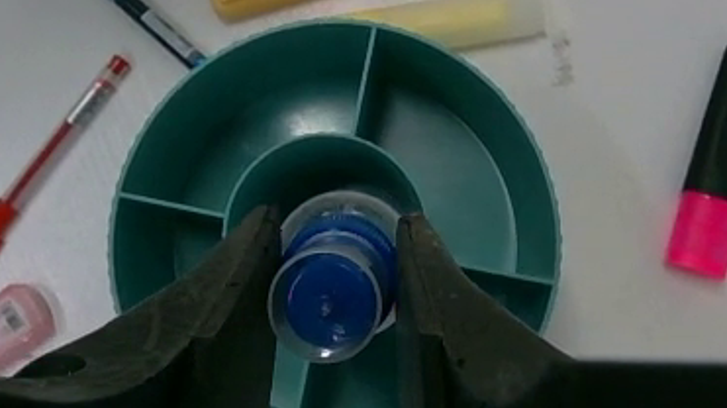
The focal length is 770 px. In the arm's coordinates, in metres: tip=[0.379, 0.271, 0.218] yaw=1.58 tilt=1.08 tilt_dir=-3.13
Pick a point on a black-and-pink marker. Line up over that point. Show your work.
Black-and-pink marker: at (706, 226)
Spot straight below the gripper: (337, 226)
Gap right in the picture ~ 0.147 m
Gap up in the picture ~ 0.015 m
Picture right, in the arm's axes = (cos(yaw), sin(yaw)) = (cos(1.58), sin(1.58)) = (-0.009, 1.000)
Picture up, in the arm's axes = (-sin(yaw), cos(yaw)) = (-1.000, -0.009)
Move = gap right * picture right + gap up * picture up = 0.147 * (-0.009, 1.000) + 0.015 * (-1.000, -0.009) = (-0.016, 0.147) m
New position = tip + move = (0.379, 0.271) + (-0.016, 0.147) = (0.363, 0.418) m
Distance to move = sqrt((-0.016)**2 + 0.147**2) = 0.148 m
Lined up to begin with (within 0.02 m)? 0.148 >= 0.02, so no
